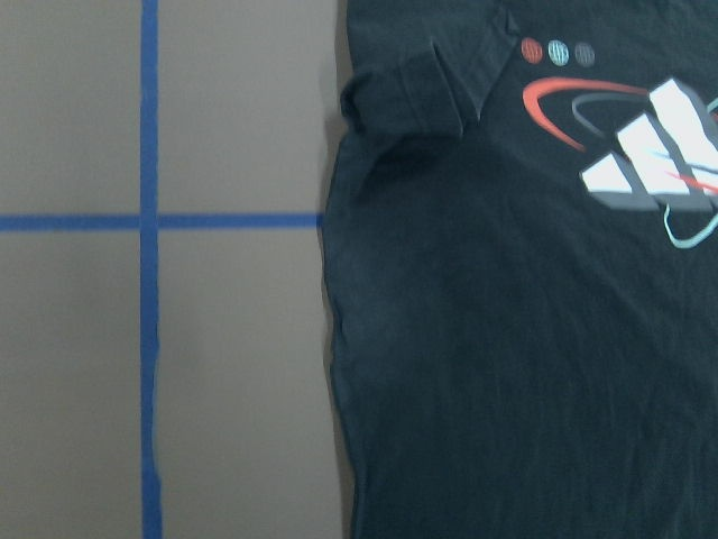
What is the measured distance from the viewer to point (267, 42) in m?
0.345

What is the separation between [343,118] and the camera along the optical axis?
1.136ft

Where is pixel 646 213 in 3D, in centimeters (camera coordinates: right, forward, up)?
(20.7, 37.5, 4.2)

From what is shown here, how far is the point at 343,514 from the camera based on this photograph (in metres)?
0.295

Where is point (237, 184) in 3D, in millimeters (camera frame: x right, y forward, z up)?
(-75, 320, 54)

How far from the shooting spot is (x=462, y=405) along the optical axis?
31.9cm

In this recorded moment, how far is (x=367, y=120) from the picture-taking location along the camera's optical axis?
13.00 inches

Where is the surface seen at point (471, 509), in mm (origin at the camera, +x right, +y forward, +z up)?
(67, 310, -141)

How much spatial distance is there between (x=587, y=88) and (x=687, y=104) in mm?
90

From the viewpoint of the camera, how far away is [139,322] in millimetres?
291

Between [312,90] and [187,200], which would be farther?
[312,90]

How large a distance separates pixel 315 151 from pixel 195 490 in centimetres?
21.2

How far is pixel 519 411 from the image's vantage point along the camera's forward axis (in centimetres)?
32.8

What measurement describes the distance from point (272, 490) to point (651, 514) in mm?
242

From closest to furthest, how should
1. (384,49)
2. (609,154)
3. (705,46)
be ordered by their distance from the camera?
(384,49)
(609,154)
(705,46)

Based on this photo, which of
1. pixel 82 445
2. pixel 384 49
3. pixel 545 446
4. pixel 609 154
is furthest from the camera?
pixel 609 154

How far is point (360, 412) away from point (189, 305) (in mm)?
117

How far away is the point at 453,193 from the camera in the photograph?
35.0 centimetres

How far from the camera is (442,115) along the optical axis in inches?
12.52

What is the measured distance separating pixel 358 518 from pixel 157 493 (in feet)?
0.360

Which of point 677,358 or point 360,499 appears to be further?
point 677,358

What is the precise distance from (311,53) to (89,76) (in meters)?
0.139
